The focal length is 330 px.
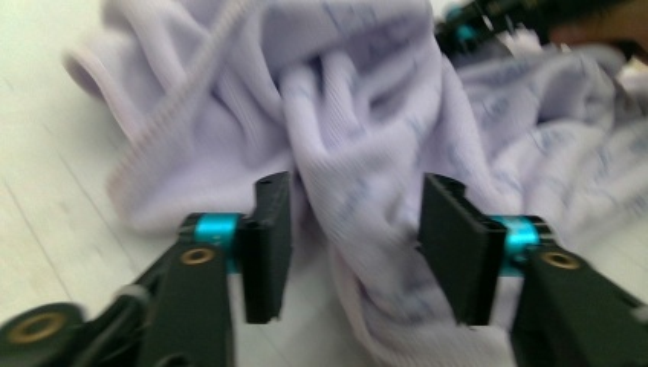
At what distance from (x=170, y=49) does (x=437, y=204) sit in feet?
0.38

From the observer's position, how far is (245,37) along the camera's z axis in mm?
119

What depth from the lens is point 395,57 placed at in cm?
15.6

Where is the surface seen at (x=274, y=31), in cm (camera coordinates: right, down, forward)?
(-1.9, -5.9, 12.7)

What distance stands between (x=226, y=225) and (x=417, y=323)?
64 mm

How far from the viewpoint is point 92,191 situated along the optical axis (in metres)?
0.13

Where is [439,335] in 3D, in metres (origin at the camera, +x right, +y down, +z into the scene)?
(0.034, 0.045, 0.098)

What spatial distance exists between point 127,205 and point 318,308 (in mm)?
73

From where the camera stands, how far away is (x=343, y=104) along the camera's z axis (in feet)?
0.43

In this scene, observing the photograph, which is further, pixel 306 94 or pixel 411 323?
pixel 306 94

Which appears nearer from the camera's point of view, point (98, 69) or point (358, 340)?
point (358, 340)

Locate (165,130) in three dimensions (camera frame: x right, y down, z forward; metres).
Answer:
(-0.051, -0.017, 0.105)

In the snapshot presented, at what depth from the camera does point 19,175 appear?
5.20 inches

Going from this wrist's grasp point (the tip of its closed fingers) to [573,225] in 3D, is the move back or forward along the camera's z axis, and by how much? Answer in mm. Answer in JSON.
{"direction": "forward", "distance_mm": 38}

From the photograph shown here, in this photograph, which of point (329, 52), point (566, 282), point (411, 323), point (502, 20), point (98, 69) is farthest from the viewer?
point (502, 20)

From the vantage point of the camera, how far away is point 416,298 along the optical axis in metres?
0.10

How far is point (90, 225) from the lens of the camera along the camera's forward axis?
0.409 feet

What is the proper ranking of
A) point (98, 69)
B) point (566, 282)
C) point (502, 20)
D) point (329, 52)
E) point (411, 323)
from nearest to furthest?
1. point (566, 282)
2. point (411, 323)
3. point (98, 69)
4. point (329, 52)
5. point (502, 20)

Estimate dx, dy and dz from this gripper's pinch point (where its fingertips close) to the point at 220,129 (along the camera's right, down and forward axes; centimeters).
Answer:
(-5.2, -3.0, 2.2)

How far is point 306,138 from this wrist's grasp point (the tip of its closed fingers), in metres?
0.03

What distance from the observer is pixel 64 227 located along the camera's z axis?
12.2cm

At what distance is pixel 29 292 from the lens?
10.7cm

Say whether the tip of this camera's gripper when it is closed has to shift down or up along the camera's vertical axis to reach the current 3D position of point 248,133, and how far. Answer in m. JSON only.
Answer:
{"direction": "up", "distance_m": 0.028}

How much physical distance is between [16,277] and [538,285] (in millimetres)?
150

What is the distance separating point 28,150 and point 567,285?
0.627 ft

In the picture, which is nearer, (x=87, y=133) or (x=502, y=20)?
(x=87, y=133)
